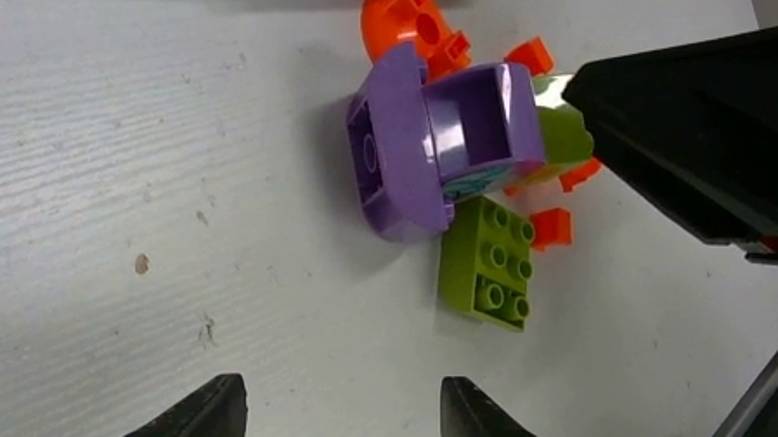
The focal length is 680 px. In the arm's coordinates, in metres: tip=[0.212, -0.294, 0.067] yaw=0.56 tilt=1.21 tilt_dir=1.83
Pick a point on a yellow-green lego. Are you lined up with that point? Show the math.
Yellow-green lego: pixel (487, 241)
Going straight down, the gripper lands at: (218, 409)
Error right in the image ≈ 0.100 m
Error up in the image ≈ 0.067 m
Image right, in the arm's axes = (cos(yaw), sin(yaw)) = (cos(0.56), sin(0.56)) = (0.847, 0.531)
Image up, in the arm's axes = (-sin(yaw), cos(yaw)) = (-0.531, 0.847)
Move = error right · image right + error up · image up = 0.100 · (0.847, 0.531) + 0.067 · (-0.531, 0.847) = (0.049, 0.110) m
New position = tip + move = (0.212, -0.294) + (0.049, 0.110) = (0.261, -0.184) m
Distance to move = √(0.049² + 0.110²) = 0.120 m
Lined up (within 0.02 m)? 0.120 ≥ 0.02, so no
